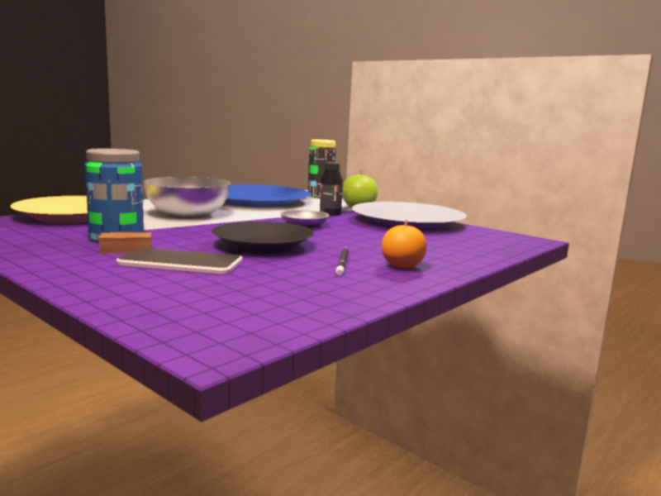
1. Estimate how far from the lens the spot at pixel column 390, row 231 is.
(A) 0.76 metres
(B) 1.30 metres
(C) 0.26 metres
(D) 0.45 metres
A
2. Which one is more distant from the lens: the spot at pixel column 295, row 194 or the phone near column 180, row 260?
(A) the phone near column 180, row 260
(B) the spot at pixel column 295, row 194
B
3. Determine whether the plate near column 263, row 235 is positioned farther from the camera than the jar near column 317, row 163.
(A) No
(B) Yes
A
